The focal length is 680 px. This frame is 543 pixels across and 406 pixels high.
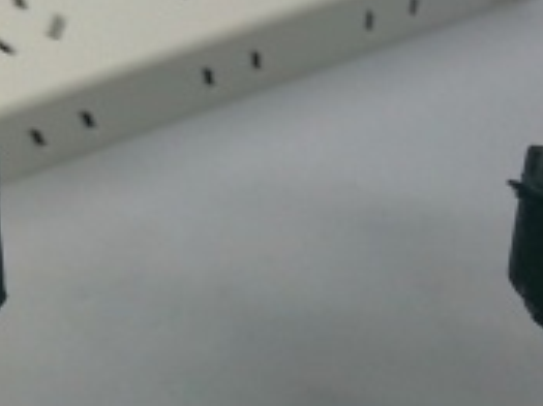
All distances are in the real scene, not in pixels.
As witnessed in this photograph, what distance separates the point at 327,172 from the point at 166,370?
60mm

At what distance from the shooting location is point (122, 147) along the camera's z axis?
0.554 feet

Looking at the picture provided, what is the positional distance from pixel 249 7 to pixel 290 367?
0.082 metres

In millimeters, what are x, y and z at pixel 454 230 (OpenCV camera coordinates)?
(40, 6, 158)

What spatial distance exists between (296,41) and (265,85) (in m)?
0.015

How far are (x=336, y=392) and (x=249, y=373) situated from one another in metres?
0.017

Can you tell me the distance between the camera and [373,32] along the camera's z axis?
17.7cm

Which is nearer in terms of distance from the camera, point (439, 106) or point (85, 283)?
point (85, 283)

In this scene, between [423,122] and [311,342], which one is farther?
[423,122]

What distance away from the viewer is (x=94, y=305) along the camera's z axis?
148mm

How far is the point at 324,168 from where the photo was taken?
0.166 meters

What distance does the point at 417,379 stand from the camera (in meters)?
0.141

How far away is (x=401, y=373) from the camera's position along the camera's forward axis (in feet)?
0.464

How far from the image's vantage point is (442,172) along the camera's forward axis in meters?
0.165

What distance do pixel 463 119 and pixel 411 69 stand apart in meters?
0.020

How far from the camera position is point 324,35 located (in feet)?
0.558

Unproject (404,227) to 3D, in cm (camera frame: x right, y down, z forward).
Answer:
(2.9, 0.5, 15.8)

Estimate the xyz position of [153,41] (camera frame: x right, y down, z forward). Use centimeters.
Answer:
(-2.8, -3.8, 15.5)

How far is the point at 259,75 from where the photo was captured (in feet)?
0.564

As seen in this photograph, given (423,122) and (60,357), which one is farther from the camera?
(423,122)
